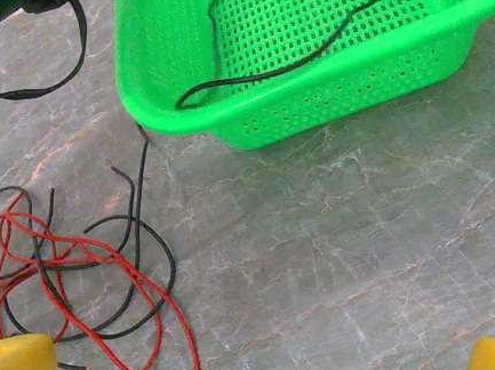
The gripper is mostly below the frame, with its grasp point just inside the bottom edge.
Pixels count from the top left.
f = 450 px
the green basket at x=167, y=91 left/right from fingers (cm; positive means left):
6.8
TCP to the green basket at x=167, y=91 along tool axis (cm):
25.2
